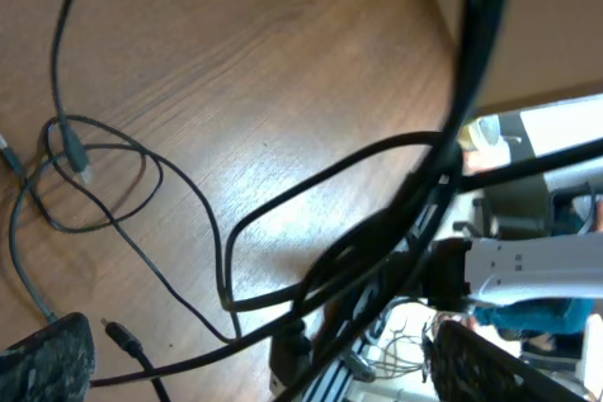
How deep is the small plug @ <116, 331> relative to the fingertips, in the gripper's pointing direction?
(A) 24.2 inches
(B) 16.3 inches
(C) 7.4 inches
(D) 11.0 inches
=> C
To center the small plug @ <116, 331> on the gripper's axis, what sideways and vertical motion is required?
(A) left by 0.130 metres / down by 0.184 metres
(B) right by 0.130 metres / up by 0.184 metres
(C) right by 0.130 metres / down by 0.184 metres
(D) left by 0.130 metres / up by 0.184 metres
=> A
